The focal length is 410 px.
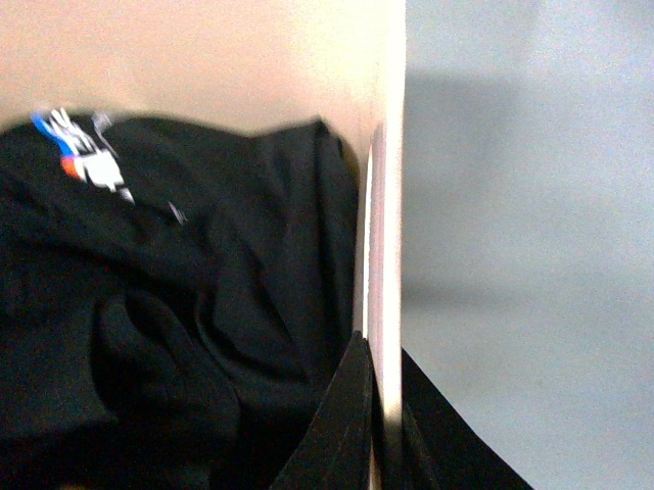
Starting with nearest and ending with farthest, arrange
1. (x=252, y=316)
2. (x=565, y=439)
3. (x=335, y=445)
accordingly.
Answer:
(x=335, y=445) < (x=252, y=316) < (x=565, y=439)

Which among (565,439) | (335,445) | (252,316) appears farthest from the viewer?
(565,439)

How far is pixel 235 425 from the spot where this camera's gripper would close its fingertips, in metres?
0.178

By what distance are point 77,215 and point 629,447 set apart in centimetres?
44.7

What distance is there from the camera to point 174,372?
25.6cm

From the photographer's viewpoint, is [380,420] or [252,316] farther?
[252,316]

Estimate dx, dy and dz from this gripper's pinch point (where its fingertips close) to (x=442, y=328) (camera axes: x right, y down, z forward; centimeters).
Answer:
(8.7, 4.2, 23.7)

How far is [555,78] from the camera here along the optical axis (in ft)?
1.219

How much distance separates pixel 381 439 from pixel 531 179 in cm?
33.9

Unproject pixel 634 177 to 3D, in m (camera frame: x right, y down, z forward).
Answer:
(0.269, -0.064, 0.354)

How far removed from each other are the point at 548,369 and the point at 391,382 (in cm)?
31.0

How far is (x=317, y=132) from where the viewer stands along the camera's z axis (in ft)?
0.845

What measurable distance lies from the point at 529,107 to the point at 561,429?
0.907 ft

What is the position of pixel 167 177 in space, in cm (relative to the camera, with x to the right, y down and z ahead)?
(-11.0, -5.0, 27.6)

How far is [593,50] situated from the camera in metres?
0.375

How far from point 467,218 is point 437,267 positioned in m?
0.051

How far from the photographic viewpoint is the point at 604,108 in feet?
1.199

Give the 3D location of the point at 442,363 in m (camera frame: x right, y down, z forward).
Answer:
(0.094, 0.093, 0.332)

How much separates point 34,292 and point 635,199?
0.477 metres

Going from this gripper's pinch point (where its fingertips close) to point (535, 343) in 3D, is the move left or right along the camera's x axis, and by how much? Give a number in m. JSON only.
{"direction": "right", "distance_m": 0.163}

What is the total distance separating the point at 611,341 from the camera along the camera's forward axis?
1.086 feet

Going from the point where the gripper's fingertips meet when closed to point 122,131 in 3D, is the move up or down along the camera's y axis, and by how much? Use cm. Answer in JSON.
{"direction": "up", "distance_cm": 10.4}

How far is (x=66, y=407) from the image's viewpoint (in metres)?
0.235

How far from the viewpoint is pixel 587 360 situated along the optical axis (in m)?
0.329

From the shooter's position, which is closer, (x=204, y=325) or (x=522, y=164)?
(x=204, y=325)

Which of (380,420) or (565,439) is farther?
(565,439)

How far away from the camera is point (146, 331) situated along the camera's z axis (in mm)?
262
